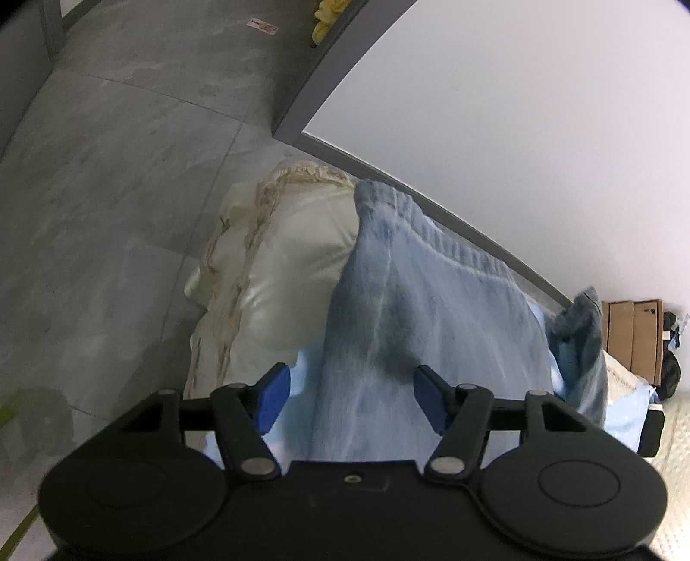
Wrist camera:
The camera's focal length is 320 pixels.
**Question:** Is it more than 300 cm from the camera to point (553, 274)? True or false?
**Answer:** False

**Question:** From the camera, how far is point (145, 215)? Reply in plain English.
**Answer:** Somewhere near 60.0 cm.

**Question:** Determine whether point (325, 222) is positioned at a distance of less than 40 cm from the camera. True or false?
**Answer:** True

